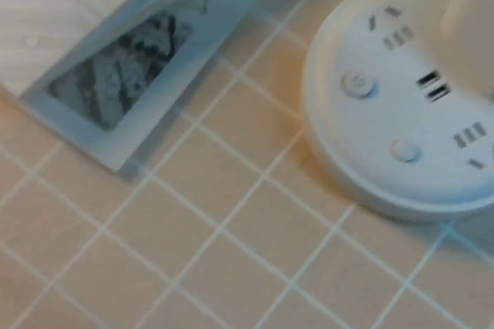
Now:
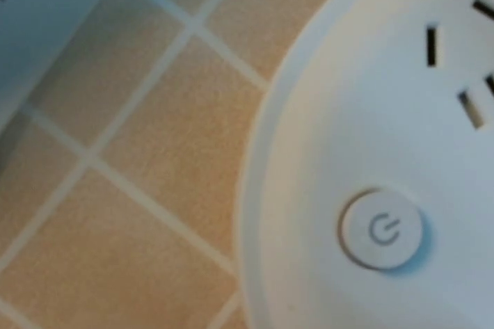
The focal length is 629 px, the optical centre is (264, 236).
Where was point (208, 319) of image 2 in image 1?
[287, 140]
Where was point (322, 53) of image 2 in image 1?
[334, 24]
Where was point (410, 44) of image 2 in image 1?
[363, 23]
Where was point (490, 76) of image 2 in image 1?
[395, 32]
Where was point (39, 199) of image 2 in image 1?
[219, 90]
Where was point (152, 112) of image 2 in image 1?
[265, 57]
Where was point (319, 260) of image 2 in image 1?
[334, 94]
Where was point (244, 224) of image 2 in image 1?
[306, 84]
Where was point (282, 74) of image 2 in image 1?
[319, 32]
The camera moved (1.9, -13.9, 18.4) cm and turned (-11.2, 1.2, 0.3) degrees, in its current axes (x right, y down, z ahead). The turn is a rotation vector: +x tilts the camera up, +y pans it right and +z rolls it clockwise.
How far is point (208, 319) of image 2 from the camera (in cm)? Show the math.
Match in image 1: (287, 140)
Lens distortion: small
Without the rotation = (287, 140) rotated by (11.2, -1.2, -0.3) degrees = (274, 9)
Disparity in y = 9 − 319 = -310 px
Pixels from centre = 9 − 236 = -227 px
Depth = (focal length × move down − pixels from centre × move ahead) ÷ disparity = (629 × (-13.9) − (-227) × 18.4) ÷ (-310) = (-8743.1 − (-4176.8)) ÷ (-310) = -4566.3 ÷ (-310) = 14.7 cm
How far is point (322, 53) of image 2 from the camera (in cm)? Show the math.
Match in image 1: (334, 24)
Lens distortion: small
Without the rotation = (334, 24) rotated by (11.2, -1.2, -0.3) degrees = (325, -124)
Disparity in y = -124 − 53 = -177 px
Pixels from centre = -124 − 236 = -360 px
Depth = (focal length × move down − pixels from centre × move ahead) ÷ disparity = (629 × (-13.9) − (-360) × 18.4) ÷ (-177) = (-8743.1 − (-6624)) ÷ (-177) = -2119.1 ÷ (-177) = 12.0 cm
